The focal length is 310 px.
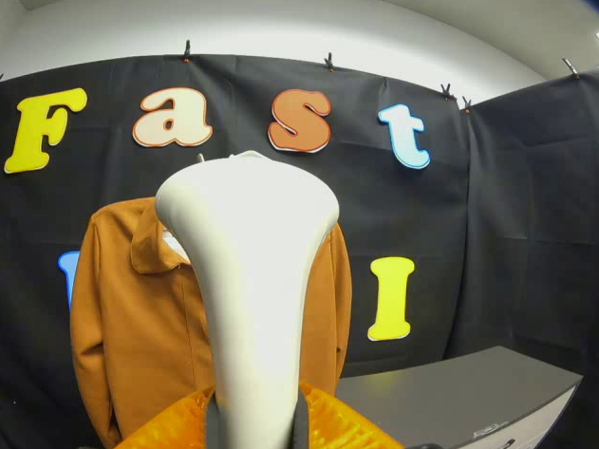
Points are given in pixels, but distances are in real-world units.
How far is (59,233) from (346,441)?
2.879 ft

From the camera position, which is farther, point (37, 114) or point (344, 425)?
point (37, 114)

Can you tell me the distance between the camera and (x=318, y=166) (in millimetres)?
923

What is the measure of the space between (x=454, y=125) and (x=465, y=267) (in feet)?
2.142

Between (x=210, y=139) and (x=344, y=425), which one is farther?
(x=210, y=139)

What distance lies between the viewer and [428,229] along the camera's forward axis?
40.27 inches

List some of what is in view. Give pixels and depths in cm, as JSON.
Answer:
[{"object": "grey cabinet", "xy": [462, 405], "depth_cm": 39.8}, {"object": "brown jacket", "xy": [130, 325], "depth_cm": 36.3}, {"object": "white garment steamer", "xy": [252, 277], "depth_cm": 11.4}]

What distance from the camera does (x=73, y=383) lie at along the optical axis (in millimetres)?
600

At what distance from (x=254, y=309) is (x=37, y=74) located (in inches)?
48.65

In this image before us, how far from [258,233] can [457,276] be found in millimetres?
1141

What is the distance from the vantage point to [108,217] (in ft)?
1.311

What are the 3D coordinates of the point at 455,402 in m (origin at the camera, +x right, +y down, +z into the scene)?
(0.293, 0.348, 0.413)

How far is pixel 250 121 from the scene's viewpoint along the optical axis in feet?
2.882

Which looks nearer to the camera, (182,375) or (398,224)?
(182,375)

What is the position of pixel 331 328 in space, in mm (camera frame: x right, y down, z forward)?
(51, 176, 437)

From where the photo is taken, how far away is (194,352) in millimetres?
383

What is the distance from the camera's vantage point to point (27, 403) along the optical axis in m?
0.517

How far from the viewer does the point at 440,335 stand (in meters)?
1.029
